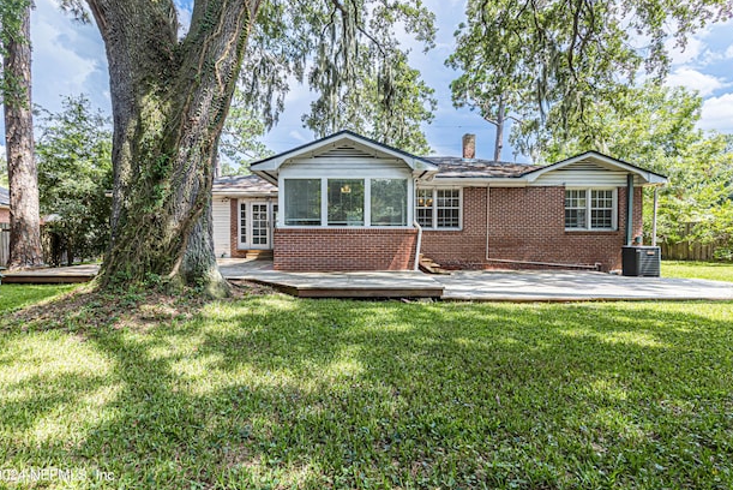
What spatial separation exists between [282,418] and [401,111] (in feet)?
33.6

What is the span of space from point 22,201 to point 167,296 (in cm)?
860

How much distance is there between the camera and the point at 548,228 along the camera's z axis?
1070 centimetres

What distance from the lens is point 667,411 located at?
2.20 m

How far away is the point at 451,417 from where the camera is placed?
6.92ft

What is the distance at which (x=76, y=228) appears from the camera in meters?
11.3

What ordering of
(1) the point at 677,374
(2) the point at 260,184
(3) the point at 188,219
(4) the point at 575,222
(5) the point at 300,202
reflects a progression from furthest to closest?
1. (2) the point at 260,184
2. (4) the point at 575,222
3. (5) the point at 300,202
4. (3) the point at 188,219
5. (1) the point at 677,374

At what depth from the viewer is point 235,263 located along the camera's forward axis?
10.9 metres

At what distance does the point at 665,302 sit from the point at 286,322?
6429mm

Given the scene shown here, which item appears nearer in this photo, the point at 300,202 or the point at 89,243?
the point at 300,202

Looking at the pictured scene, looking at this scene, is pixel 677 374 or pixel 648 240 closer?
pixel 677 374

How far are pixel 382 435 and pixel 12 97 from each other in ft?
40.1

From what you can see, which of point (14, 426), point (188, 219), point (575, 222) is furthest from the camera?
point (575, 222)

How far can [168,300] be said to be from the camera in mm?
4400

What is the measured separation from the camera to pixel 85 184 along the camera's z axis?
1122 centimetres

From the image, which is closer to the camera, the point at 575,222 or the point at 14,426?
the point at 14,426

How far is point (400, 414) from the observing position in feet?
7.00

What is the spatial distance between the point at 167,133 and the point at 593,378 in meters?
5.41

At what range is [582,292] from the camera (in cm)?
658

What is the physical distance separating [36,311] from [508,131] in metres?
24.4

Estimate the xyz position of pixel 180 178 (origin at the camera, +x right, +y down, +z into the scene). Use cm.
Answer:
(-247, -89, 446)

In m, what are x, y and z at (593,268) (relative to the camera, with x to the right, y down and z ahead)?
(6.89, 0.71, 10.24)

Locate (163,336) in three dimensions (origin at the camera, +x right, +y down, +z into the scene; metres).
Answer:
(-2.14, 0.97, 3.55)
